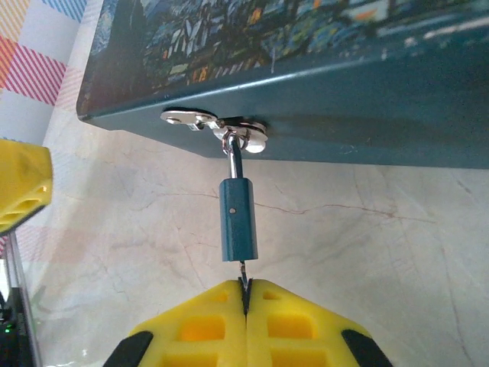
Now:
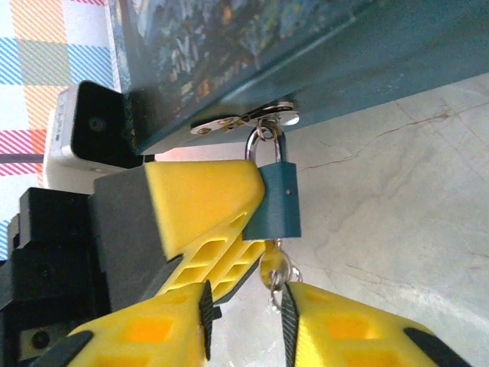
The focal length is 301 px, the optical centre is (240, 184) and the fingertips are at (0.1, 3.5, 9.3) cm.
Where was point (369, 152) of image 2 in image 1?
[314, 215]
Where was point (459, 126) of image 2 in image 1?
[398, 229]
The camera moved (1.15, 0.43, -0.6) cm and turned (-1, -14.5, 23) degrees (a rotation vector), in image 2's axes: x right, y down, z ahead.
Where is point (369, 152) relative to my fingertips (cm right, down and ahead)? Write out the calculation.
Same point in image 1: (314, 215)
Lens distortion: small
Without the rotation = (314, 215) rotated by (1, 14.5, -23) degrees = (406, 162)
Parallax in x = 406 - 369 = 37 px
Pixels from centre = 406 - 240 = 166 px
Depth = (focal length * move right - pixels from centre * move ahead) / parallax = (301 * 1.15 - 166 * (-0.6)) / 37 = (346.15 - (-99.6)) / 37 = 445.75 / 37 = 12.0 cm
Right of the camera = (x - centre x) * depth / focal length = (369 - 240) * 12.0 / 301 = 5.1 cm
Down from the camera = (y - centre y) * depth / focal length = (152 - 184) * 12.0 / 301 = -1.3 cm
Offset = (right, down, depth) - fingertips = (5.1, -1.3, 12.0) - (0.1, 3.5, 9.3) = (5.0, -4.8, 2.7) cm
Between the fingers? no
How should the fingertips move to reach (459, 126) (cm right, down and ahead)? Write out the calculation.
Same point in image 1: (398, 229)
Lens distortion: small
Without the rotation = (398, 229) rotated by (1, 14.5, -23) degrees = (516, 137)
Parallax in x = 516 - 459 = 57 px
Pixels from centre = 516 - 240 = 276 px
Depth = (focal length * move right - pixels from centre * move ahead) / parallax = (301 * 1.15 - 276 * (-0.6)) / 57 = (346.15 - (-165.6)) / 57 = 511.75 / 57 = 9.0 cm
Right of the camera = (x - centre x) * depth / focal length = (459 - 240) * 9.0 / 301 = 6.5 cm
Down from the camera = (y - centre y) * depth / focal length = (126 - 184) * 9.0 / 301 = -1.7 cm
Offset = (right, down, depth) - fingertips = (6.5, -1.7, 9.0) - (0.1, 3.5, 9.3) = (6.4, -5.2, -0.3) cm
Between the fingers? no
